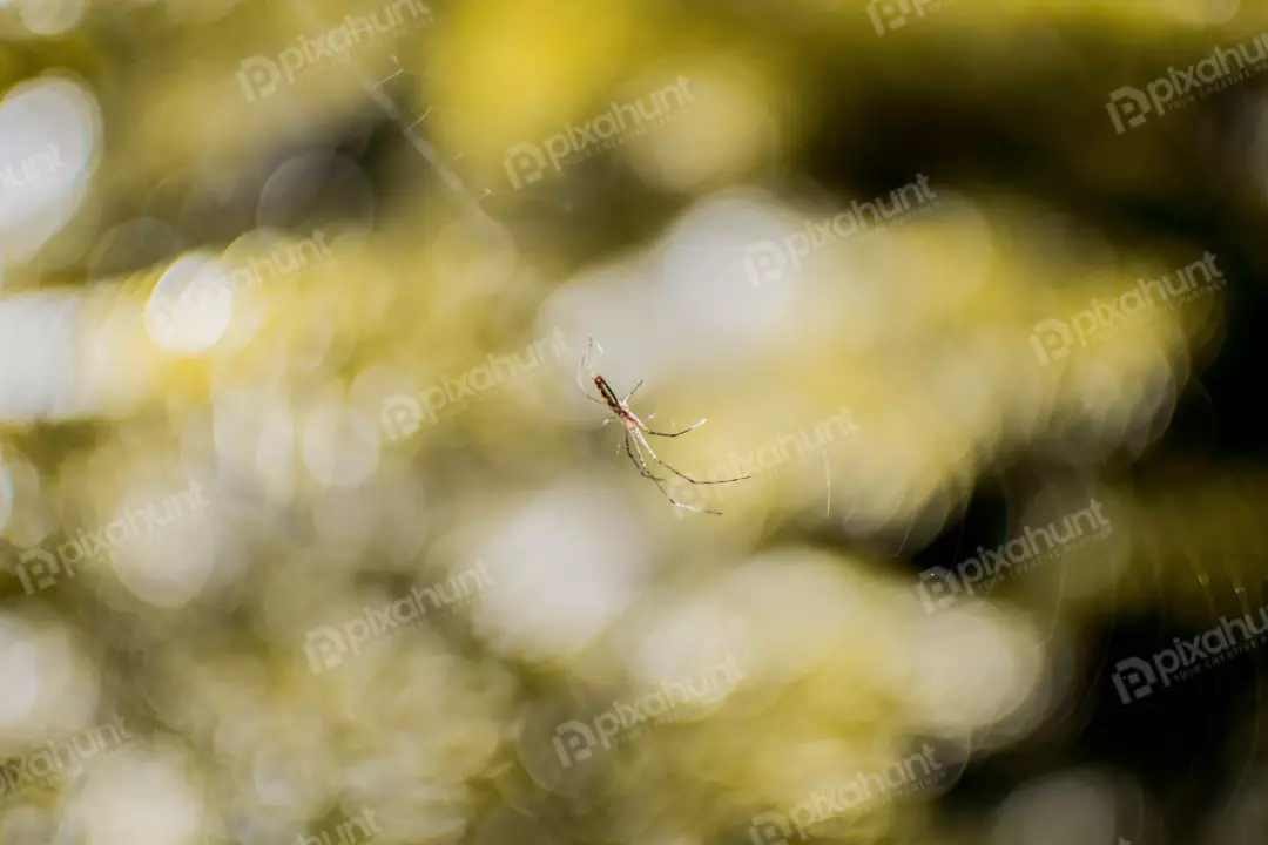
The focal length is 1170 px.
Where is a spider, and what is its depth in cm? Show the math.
Position in the image: (640, 432)
Endpoints: (581, 356), (714, 514)
Apparent span = sqrt((714 - 581)**2 + (514 - 356)**2) = 207 px
Physical span ~ 2.9 cm
Distance = focal length * physical span / apparent span = 1170 * 2.9 / 207 = 16.4 cm
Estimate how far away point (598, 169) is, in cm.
17.1
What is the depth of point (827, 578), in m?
0.159
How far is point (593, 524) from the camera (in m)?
0.172
